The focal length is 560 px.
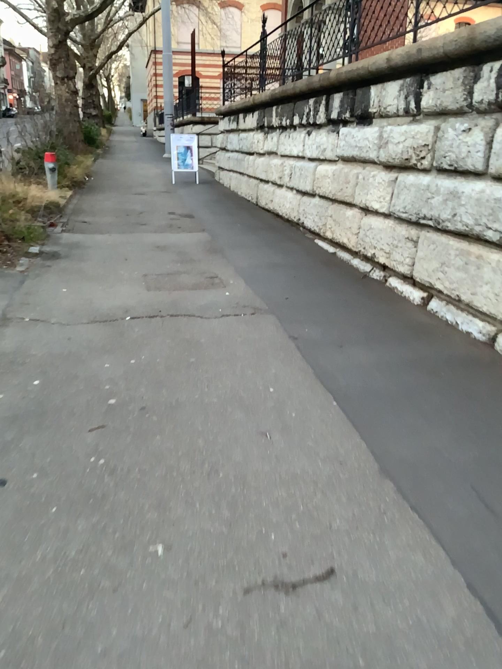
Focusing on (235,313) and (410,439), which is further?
(235,313)

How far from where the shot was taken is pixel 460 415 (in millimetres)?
2953

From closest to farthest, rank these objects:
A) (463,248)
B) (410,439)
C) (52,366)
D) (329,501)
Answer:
(329,501)
(410,439)
(52,366)
(463,248)

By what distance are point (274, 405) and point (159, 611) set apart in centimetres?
143

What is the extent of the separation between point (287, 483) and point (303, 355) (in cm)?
139

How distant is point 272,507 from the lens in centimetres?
222

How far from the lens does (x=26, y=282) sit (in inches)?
192

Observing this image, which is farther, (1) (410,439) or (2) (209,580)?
(1) (410,439)

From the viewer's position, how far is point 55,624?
1.69 meters

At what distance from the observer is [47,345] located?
3.68 m

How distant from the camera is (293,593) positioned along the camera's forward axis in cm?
181

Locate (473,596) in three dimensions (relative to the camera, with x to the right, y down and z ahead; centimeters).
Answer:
(73, 88, 182)

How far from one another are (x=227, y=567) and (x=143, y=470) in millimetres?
681

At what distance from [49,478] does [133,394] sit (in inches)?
31.6

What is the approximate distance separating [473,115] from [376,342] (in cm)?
187

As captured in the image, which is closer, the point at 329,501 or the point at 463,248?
the point at 329,501

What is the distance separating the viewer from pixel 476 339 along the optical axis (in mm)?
3975

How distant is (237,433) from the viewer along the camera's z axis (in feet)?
9.01

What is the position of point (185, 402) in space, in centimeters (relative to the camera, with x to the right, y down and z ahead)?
(-35, 41, 304)

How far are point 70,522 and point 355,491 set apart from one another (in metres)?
1.14

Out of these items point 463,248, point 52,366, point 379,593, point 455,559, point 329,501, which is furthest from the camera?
point 463,248

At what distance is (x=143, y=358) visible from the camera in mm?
3539

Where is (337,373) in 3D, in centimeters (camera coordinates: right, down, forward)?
(53, 28, 341)
